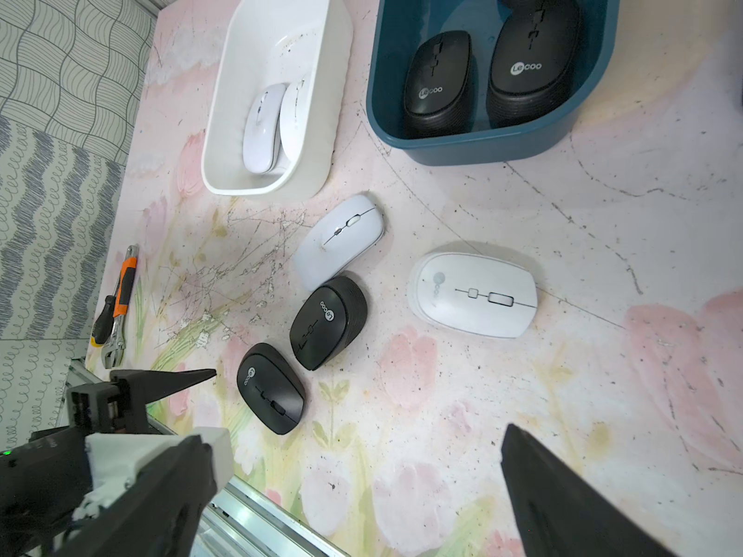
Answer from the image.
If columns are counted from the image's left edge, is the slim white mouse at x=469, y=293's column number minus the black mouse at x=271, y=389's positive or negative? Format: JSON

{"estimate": "positive"}

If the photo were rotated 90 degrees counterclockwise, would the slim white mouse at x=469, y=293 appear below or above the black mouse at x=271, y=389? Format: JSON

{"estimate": "above"}

